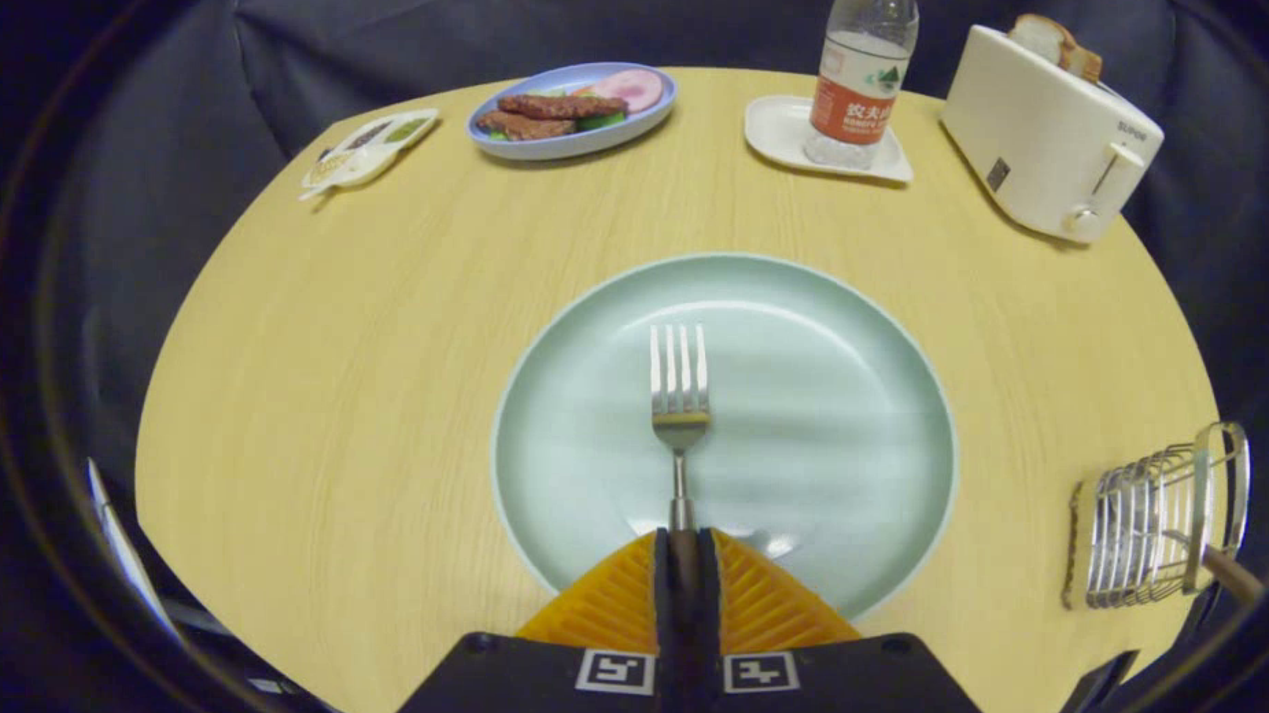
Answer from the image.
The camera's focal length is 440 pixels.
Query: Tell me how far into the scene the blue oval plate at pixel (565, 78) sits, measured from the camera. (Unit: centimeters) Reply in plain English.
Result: The depth is 39.9 cm.
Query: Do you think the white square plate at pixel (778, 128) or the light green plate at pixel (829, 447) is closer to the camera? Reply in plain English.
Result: It's the light green plate.
